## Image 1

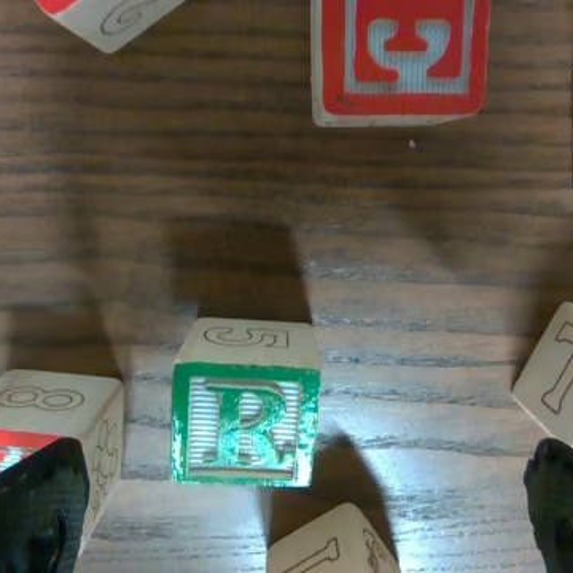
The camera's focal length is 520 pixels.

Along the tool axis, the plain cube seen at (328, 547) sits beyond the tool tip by 18 mm.
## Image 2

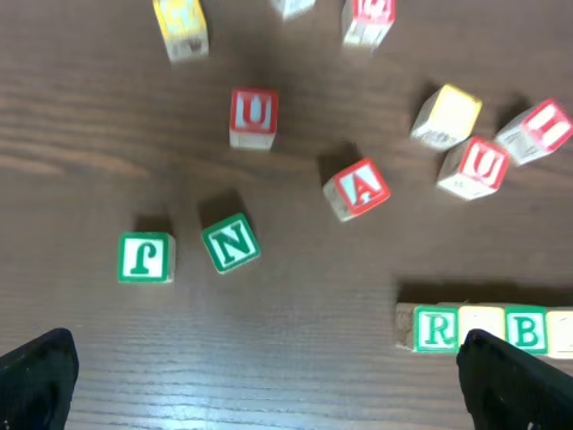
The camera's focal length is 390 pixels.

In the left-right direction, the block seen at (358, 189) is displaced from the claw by 62 mm right.
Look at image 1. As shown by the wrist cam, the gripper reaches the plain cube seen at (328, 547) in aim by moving down.
